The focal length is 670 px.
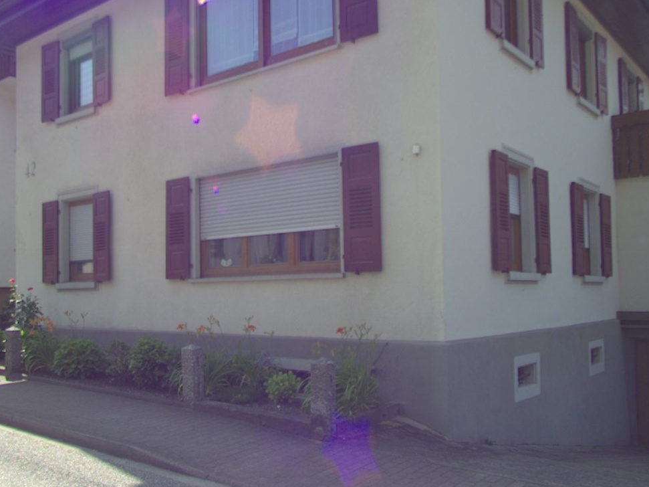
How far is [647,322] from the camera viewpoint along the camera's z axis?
13624 millimetres

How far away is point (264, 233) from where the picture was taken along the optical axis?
9.18m

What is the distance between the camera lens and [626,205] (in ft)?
46.3

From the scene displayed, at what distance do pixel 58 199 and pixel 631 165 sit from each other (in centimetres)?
1105

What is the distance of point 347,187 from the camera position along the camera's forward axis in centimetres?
818

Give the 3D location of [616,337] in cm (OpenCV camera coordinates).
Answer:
(536, 171, 1330)

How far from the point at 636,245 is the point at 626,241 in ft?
0.66

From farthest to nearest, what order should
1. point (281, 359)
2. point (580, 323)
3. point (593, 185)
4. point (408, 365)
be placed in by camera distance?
point (593, 185), point (580, 323), point (281, 359), point (408, 365)

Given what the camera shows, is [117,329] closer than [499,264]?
No

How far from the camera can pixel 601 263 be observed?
1295 cm

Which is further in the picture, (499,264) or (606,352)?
(606,352)

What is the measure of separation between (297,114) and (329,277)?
213cm

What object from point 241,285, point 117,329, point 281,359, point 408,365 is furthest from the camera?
point 117,329

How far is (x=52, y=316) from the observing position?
11.7 m

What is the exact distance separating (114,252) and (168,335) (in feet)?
6.26

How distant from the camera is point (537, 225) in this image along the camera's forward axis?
9.99m

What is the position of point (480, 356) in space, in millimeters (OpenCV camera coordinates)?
(1757, 1262, 7969)

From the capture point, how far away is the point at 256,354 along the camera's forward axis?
343 inches

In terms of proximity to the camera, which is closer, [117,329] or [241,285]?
[241,285]

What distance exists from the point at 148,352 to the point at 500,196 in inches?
192

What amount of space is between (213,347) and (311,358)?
1648 mm

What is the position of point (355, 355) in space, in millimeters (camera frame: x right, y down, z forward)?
(301, 1142, 7060)

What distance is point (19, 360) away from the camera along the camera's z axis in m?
9.63
